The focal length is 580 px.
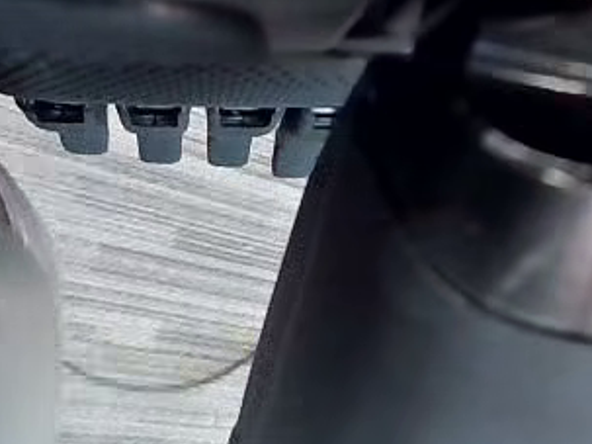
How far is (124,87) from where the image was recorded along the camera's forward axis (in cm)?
7.2

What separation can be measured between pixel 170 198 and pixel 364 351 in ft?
1.93

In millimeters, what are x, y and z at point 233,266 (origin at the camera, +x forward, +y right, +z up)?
(672, -74, -53)

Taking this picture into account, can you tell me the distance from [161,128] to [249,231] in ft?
1.84

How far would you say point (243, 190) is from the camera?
678mm

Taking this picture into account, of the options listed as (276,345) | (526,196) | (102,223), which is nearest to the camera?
(526,196)

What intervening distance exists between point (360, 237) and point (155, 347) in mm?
599

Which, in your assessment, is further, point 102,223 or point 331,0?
point 102,223

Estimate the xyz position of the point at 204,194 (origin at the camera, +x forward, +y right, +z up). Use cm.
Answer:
(64.7, -10.4, 3.1)

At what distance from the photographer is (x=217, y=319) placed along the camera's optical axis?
0.66m

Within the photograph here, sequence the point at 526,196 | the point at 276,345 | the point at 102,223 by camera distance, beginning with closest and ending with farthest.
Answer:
1. the point at 526,196
2. the point at 276,345
3. the point at 102,223

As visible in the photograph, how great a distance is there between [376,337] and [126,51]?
1.49 inches

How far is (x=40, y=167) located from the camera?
0.54 meters

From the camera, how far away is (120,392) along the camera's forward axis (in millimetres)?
589

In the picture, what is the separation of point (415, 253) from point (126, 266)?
0.58m

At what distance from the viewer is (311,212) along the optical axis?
63 mm

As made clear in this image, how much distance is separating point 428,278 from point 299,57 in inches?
1.02

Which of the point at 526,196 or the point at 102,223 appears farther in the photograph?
the point at 102,223

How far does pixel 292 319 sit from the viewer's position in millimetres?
62

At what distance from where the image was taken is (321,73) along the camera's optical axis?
0.218 ft

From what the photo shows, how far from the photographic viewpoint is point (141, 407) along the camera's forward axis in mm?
605

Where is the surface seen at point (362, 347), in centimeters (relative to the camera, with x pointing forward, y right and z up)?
(5.3, 0.6, -1.1)
